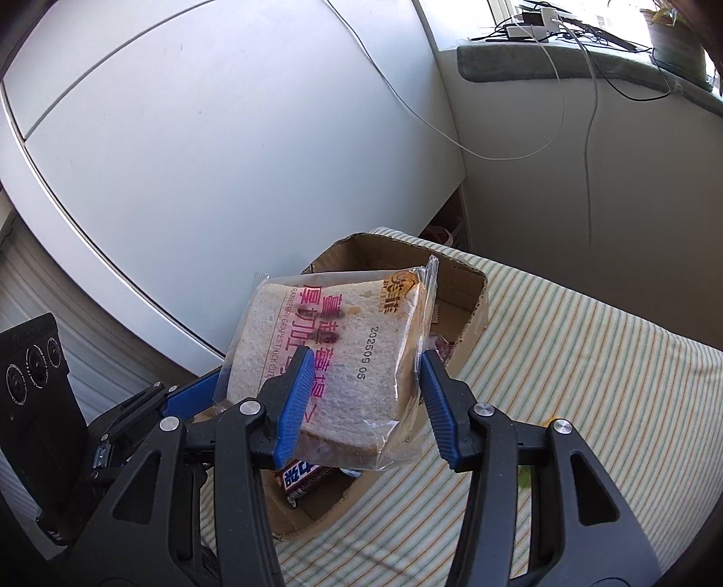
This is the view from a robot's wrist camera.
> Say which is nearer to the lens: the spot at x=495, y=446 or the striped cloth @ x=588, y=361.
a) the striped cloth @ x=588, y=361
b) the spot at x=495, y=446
b
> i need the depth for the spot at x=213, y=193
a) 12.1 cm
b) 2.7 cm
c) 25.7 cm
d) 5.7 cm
c
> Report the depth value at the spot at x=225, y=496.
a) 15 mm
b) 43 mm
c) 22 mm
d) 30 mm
b
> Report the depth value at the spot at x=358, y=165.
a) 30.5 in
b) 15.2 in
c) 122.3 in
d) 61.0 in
b
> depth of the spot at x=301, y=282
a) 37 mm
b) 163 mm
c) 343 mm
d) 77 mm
b
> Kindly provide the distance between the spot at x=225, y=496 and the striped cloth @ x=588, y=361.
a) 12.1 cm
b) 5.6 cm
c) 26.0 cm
c
